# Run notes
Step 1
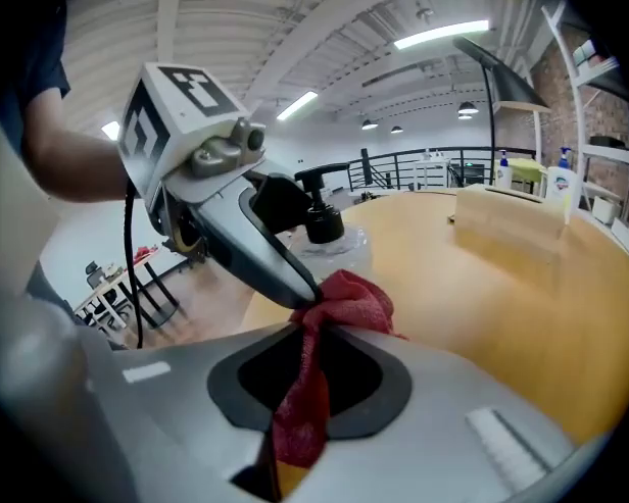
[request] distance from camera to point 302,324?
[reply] 100 mm
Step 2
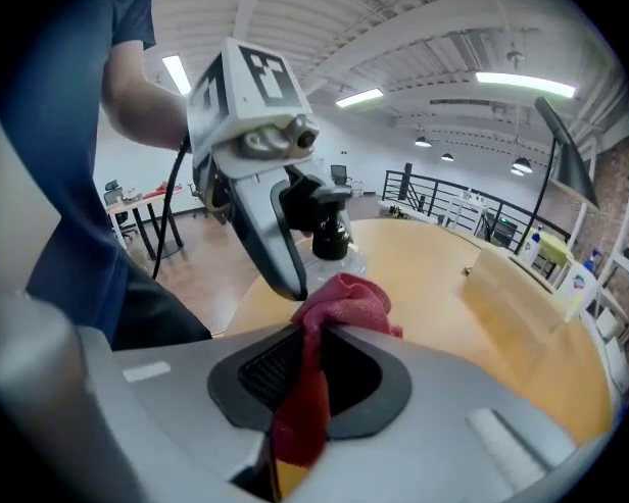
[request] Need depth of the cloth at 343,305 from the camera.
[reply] 104 mm
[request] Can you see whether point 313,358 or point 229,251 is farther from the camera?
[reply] Point 229,251
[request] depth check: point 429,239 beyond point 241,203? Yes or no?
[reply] Yes
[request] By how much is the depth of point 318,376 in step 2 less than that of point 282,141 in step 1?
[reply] 3550 mm
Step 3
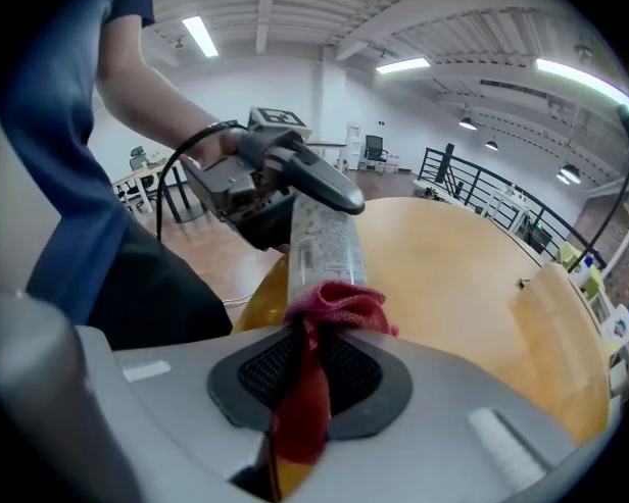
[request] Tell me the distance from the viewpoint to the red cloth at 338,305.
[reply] 98 mm
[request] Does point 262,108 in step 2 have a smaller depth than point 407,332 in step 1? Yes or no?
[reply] Yes
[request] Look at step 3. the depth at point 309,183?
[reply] 119 mm
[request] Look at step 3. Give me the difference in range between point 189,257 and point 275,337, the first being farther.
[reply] 1197 mm
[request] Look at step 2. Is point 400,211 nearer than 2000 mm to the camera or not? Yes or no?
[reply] No
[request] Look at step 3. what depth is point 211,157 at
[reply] 128 mm
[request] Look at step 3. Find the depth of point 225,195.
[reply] 111 mm
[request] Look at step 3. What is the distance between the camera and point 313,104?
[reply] 2561 mm
